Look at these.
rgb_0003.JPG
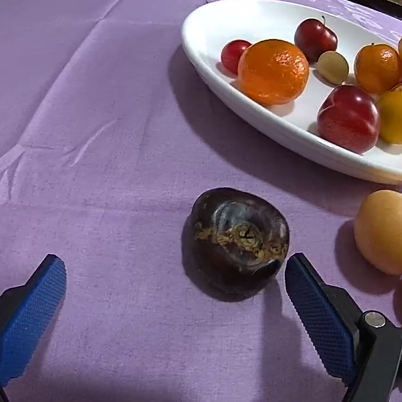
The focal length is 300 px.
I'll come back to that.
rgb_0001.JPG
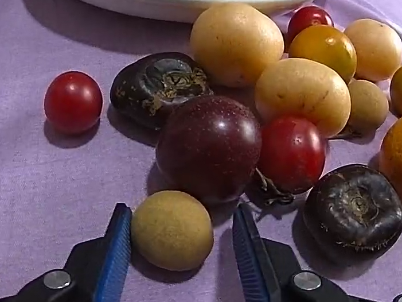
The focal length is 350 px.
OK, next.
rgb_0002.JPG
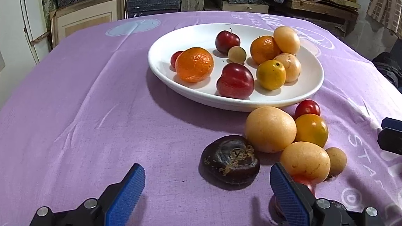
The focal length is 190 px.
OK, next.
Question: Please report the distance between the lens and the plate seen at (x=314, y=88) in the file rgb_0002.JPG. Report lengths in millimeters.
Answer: approximately 193mm

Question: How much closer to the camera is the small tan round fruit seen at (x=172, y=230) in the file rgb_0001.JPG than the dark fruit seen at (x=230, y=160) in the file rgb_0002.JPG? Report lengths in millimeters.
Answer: 33mm

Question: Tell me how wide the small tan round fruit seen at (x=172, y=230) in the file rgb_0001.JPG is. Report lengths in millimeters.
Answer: approximately 27mm

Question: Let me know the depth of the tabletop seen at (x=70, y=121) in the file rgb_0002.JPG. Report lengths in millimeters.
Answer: approximately 194mm

